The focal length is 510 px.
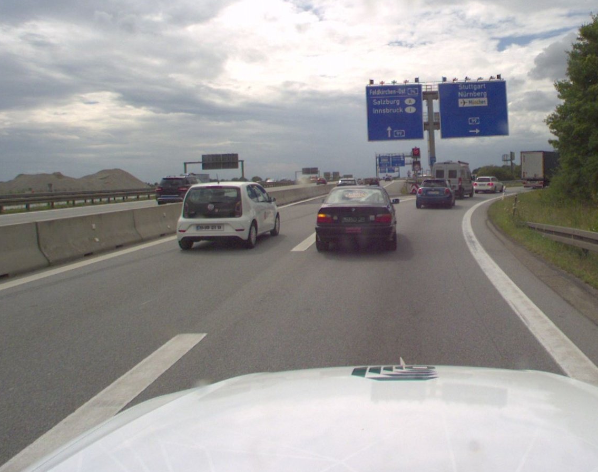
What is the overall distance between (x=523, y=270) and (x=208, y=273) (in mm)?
5078

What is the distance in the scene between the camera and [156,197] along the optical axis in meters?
28.5

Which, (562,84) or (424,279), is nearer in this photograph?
(424,279)

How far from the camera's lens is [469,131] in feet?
161

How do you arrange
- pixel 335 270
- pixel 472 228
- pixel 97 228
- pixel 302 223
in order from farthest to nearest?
pixel 302 223 > pixel 472 228 > pixel 97 228 > pixel 335 270

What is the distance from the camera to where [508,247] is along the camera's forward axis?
399 inches

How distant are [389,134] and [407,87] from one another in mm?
5104

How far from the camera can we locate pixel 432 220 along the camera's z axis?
55.5ft

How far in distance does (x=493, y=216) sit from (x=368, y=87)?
1410 inches

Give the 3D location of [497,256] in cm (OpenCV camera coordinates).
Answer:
(377, 39, 924)

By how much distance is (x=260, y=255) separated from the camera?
10515mm

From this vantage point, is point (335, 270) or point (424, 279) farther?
point (335, 270)

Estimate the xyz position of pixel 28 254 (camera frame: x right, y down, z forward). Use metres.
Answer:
(-4.56, 0.25, 9.96)

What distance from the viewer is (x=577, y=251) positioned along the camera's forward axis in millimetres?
8602

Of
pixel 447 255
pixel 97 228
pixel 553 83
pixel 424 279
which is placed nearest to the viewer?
pixel 424 279

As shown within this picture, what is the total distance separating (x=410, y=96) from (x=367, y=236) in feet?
142

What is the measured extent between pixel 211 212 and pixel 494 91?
45.6m

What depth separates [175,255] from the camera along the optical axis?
1085 centimetres

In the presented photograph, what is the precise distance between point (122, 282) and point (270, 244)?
14.1 ft

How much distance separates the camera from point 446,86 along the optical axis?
48.8 metres

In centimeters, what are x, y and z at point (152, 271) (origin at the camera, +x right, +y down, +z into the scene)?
(-236, 54, 929)

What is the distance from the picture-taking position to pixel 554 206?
2071 cm

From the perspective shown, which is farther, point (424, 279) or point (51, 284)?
point (51, 284)
